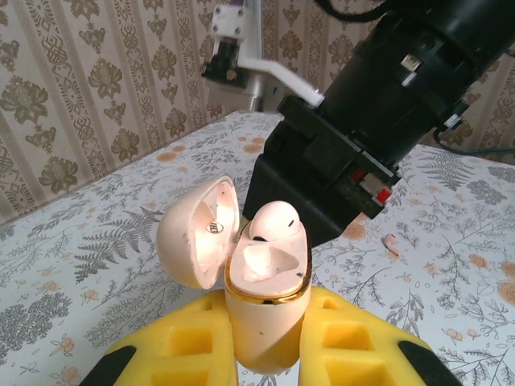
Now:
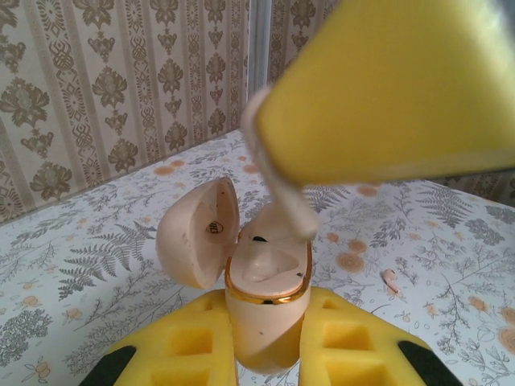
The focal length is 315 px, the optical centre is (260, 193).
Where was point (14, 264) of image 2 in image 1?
[31, 254]
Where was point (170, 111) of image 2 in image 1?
[168, 97]
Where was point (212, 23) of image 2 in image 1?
[201, 5]
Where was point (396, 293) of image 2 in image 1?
[397, 256]
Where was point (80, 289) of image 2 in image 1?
[95, 272]
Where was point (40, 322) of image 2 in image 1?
[61, 304]
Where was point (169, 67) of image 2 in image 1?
[162, 53]
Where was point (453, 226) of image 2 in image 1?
[454, 189]
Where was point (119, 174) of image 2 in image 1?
[123, 163]
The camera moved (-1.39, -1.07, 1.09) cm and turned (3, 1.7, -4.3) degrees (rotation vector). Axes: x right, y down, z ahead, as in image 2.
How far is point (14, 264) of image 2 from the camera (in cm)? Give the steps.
Same point in image 1: (31, 254)
Lens distortion: small
With the camera's turn undone = (31, 254) rotated by (-3, -1.7, 4.3) degrees = (9, 255)
Shift in y = 255 - 264 = -9 px, too small to triangulate
Depth: about 40.6 cm
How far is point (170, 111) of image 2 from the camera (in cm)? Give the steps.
Same point in image 1: (168, 97)
Lens distortion: small
With the camera's turn undone = (168, 97) rotated by (-3, -1.7, 4.3) degrees = (166, 107)
Shift in x = 166 - 170 = -4 px, too small to triangulate
Depth: about 70.4 cm
